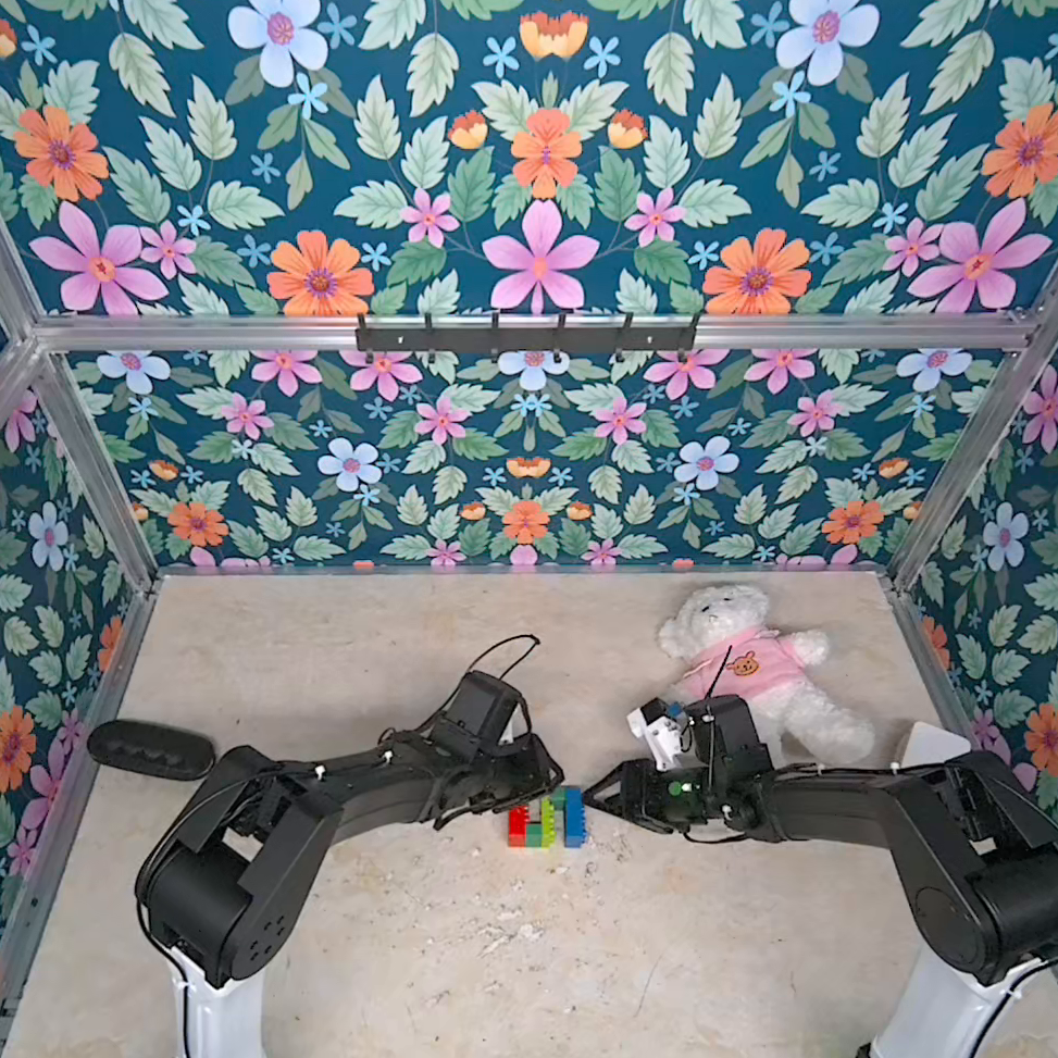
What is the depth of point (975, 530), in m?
1.093
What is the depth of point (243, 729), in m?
1.050
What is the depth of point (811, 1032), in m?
0.819
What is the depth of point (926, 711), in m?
1.065
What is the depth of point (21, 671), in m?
0.976
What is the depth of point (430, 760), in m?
0.708
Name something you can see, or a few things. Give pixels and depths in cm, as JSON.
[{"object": "black oval case", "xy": [161, 750], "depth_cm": 98.5}, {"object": "black hook rail", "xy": [370, 338], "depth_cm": 92.9}]
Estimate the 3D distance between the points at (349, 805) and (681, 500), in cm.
77.6
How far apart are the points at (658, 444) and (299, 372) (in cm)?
48.6
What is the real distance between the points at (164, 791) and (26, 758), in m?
0.170
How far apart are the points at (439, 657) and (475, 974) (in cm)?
43.4
